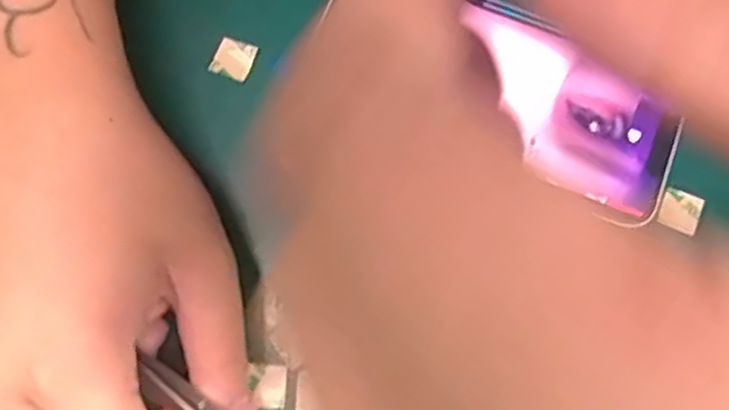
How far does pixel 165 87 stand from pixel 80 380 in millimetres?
127

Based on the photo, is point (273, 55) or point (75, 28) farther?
point (273, 55)

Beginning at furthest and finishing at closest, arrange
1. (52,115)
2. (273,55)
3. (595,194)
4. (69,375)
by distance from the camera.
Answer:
(273,55)
(595,194)
(52,115)
(69,375)

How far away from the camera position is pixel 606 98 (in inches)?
10.80

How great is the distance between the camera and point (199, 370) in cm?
23.7

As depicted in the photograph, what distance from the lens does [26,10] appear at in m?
0.230

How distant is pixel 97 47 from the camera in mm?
234

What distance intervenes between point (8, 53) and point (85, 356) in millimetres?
97

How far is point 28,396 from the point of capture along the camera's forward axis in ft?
0.665

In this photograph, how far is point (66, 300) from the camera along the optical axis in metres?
0.203

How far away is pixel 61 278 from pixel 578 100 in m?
0.190

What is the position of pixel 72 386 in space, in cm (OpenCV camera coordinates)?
(-7.7, 4.8, 19.9)

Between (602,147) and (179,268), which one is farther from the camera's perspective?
(602,147)

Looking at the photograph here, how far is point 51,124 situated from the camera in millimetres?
224

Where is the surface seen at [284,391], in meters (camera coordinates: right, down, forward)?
(-0.028, 0.066, 0.262)

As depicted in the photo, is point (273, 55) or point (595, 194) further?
point (273, 55)

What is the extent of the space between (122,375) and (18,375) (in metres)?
0.026

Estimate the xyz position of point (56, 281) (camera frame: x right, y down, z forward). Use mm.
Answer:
(-83, 21, 205)

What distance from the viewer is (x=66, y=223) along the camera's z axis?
21.2 cm

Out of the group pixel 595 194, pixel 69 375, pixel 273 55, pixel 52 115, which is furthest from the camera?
pixel 273 55

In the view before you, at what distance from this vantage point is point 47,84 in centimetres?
22.5

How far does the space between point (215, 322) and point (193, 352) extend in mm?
11

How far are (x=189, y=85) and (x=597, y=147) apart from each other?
0.523ft
